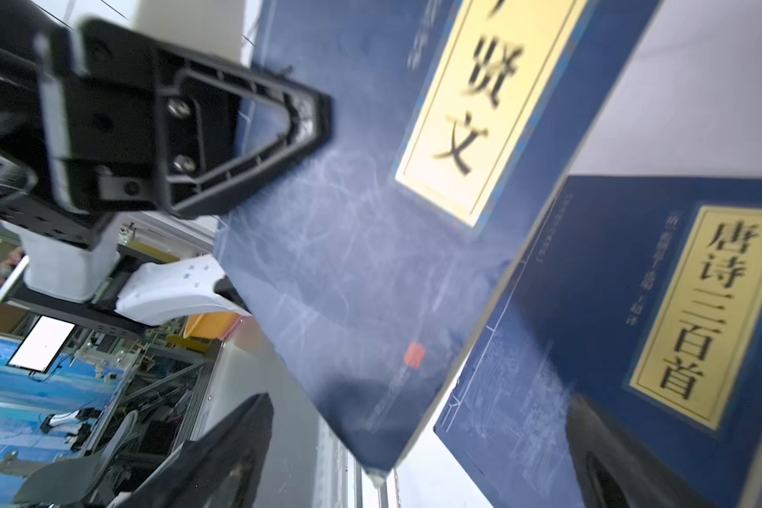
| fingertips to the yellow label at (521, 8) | Right: 2.4cm, then up: 10.2cm, then forward: 2.4cm. |
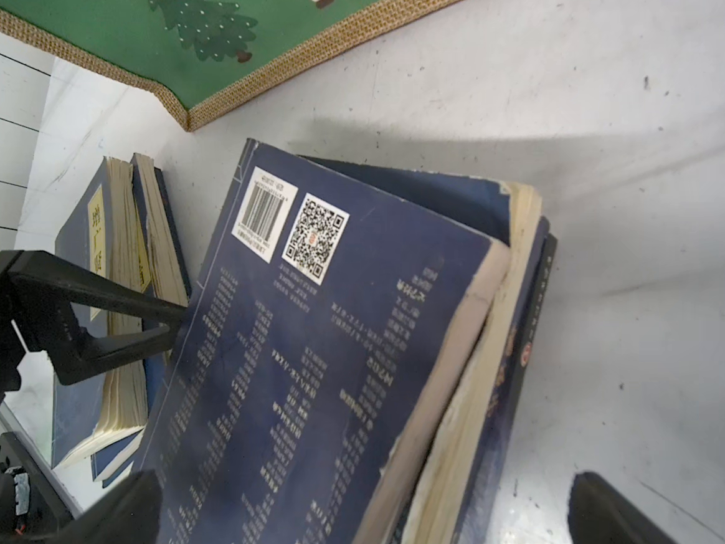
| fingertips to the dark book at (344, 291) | Left: 0.7cm, then up: 1.8cm, then forward: 5.4cm. |
